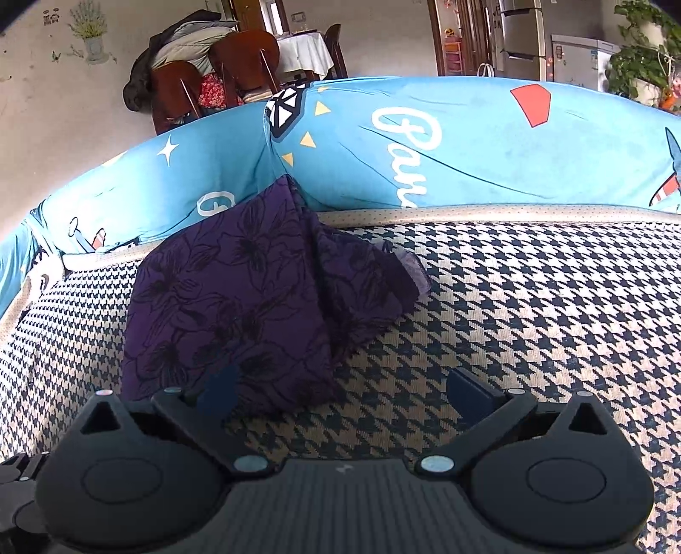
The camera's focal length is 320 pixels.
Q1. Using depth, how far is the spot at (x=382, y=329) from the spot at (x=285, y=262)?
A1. 11.1 centimetres

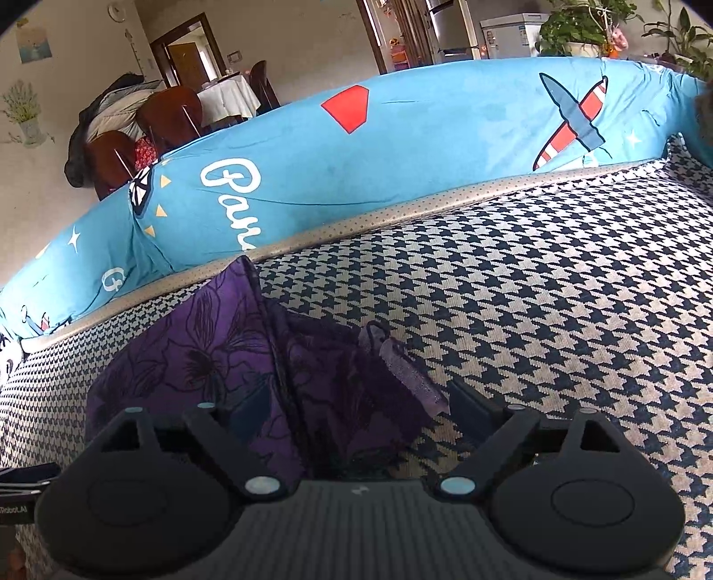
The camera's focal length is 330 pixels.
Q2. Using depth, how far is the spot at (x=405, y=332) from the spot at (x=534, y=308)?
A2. 10.7 centimetres

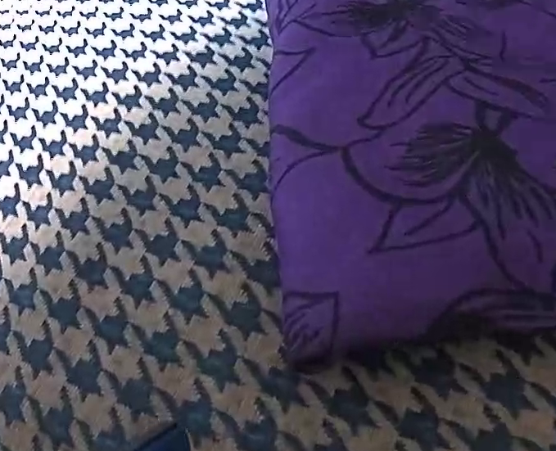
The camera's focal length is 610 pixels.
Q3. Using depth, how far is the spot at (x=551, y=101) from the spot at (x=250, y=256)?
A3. 14.0 centimetres

